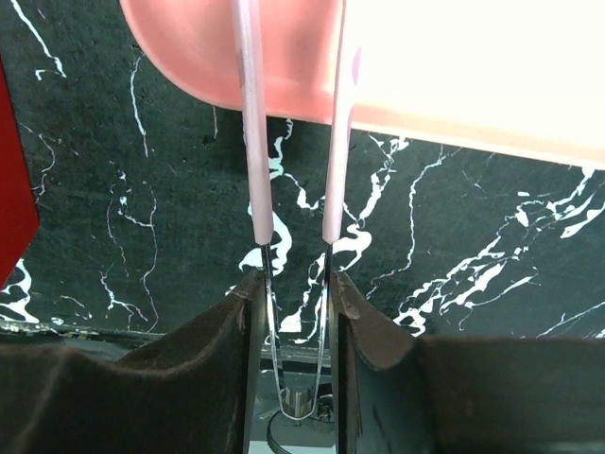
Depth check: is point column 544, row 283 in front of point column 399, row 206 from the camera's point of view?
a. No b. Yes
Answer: a. No
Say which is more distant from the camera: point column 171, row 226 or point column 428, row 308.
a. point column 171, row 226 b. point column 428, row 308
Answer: b. point column 428, row 308
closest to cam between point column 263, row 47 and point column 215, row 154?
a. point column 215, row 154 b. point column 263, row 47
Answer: b. point column 263, row 47
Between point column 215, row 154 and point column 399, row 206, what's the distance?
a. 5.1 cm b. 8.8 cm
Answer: b. 8.8 cm
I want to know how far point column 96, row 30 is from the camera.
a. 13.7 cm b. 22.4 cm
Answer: a. 13.7 cm
